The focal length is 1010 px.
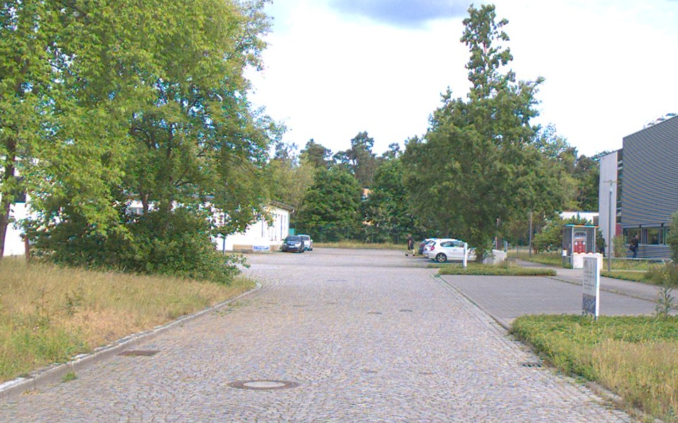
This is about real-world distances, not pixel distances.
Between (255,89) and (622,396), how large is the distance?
20.9m

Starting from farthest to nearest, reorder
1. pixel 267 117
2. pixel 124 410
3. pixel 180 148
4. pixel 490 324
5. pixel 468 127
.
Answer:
pixel 468 127 → pixel 267 117 → pixel 180 148 → pixel 490 324 → pixel 124 410

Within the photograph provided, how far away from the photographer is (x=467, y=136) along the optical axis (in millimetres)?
52580

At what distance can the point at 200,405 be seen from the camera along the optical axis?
31.9 feet

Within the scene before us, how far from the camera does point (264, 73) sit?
28.4m

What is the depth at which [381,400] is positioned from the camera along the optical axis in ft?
32.3

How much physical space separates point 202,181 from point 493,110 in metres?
31.6

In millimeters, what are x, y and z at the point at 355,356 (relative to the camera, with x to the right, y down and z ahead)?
(225, 1884, 13768)

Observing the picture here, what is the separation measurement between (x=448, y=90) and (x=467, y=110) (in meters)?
1.97

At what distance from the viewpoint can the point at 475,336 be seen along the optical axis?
17.2 meters

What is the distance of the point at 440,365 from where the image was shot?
1316cm

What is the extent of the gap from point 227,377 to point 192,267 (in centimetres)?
1520

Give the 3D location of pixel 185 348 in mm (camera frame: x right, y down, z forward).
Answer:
(-2206, 1892, 14817)

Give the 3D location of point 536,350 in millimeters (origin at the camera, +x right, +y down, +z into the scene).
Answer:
(3026, 2035, 15373)

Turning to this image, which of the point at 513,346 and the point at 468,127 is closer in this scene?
the point at 513,346

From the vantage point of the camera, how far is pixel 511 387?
10963mm

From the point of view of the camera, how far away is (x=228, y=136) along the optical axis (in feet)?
88.1

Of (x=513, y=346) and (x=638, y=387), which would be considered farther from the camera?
(x=513, y=346)

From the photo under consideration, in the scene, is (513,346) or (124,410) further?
(513,346)

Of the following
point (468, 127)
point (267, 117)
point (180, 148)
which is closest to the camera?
point (180, 148)

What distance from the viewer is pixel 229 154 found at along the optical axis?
27.3 metres

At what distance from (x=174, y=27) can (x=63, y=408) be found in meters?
10.4

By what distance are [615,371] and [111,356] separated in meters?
6.55
